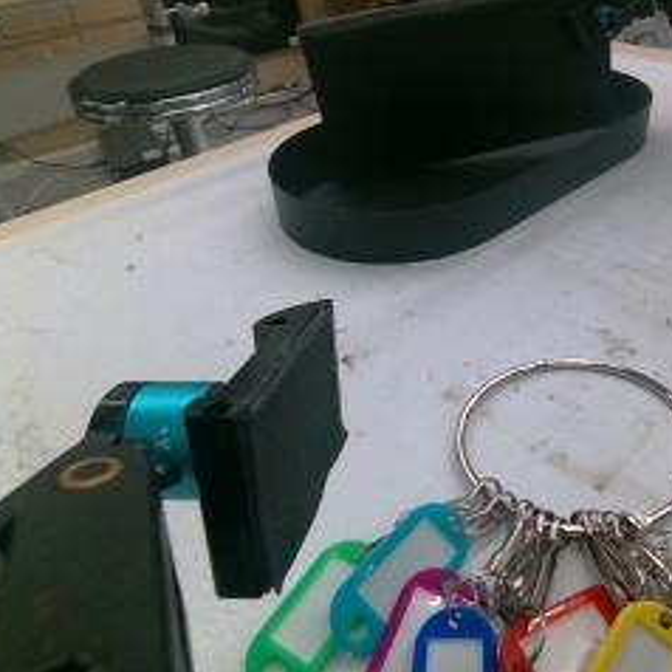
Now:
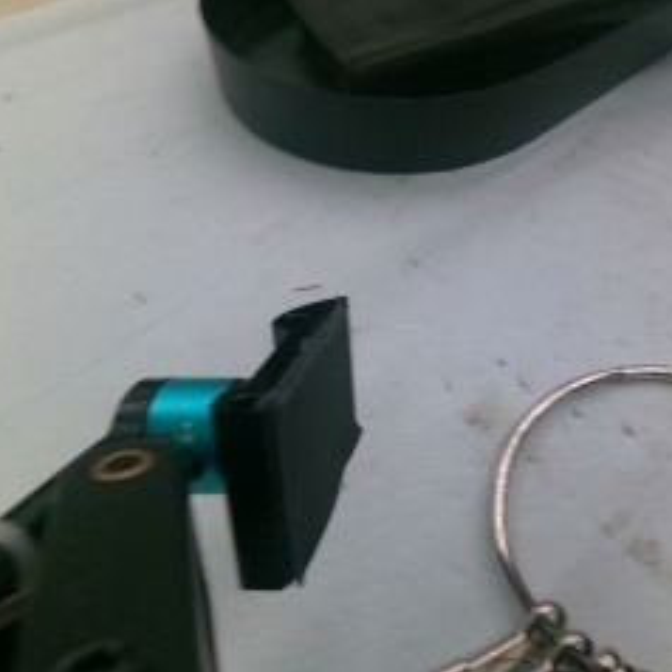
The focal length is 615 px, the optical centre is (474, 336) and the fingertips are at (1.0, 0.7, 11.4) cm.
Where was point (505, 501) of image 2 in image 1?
[465, 437]
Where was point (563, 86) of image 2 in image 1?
[513, 199]
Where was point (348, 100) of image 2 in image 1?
[368, 215]
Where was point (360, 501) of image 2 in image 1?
[371, 441]
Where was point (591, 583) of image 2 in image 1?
[520, 476]
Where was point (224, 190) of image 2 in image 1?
[283, 280]
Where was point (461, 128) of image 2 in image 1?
[442, 228]
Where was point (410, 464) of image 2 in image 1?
[405, 421]
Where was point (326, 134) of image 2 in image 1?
[351, 239]
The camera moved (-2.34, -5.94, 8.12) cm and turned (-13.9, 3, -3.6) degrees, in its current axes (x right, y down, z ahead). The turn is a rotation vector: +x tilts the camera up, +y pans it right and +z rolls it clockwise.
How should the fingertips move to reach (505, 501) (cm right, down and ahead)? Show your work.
Same point in image 1: (465, 437)
Lens distortion: small
With the camera's turn undone = (465, 437) rotated by (13.9, -3, 3.6) degrees = (431, 285)
Disparity in y = 285 - 501 = -216 px
Pixels from centre = 285 - 336 = -51 px
Depth = (focal length * move down - pixels from centre * move ahead) / disparity = (615 * (-5.94) - (-51) * 8.12) / (-216) = (-3653.1 - (-414.12)) / (-216) = -3238.98 / (-216) = 15.0 cm
Right of the camera = (x - centre x) * depth / focal length = (505 - 474) * 15.0 / 615 = 0.8 cm
Down from the camera = (y - centre y) * depth / focal length = (501 - 336) * 15.0 / 615 = 4.0 cm
From the fingertips = (right, down, depth) - fingertips = (0.8, 4.0, 15.0) - (1.0, 0.7, 11.4) = (-0.2, 3.3, 3.6) cm
Is that point where the fingertips would close? no
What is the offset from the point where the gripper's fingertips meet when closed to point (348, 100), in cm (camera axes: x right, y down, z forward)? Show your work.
Same point in image 1: (368, 215)
Lens distortion: small
With the camera's turn undone = (368, 215) rotated by (13.9, -3, 3.6) degrees = (337, 38)
Disparity in y = 38 - 100 = -62 px
Pixels from centre = 38 - 336 = -298 px
Depth = (focal length * move down - pixels from centre * move ahead) / disparity = (615 * (-5.94) - (-298) * 8.12) / (-62) = (-3653.1 - (-2419.76)) / (-62) = -1233.34 / (-62) = 19.9 cm
Right of the camera = (x - centre x) * depth / focal length = (348 - 474) * 19.9 / 615 = -4.1 cm
Down from the camera = (y - centre y) * depth / focal length = (100 - 336) * 19.9 / 615 = -7.6 cm
From the fingertips = (right, down, depth) - fingertips = (-4.1, -7.6, 19.9) - (1.0, 0.7, 11.4) = (-5.1, -8.3, 8.5) cm
Is that point where the fingertips would close? no
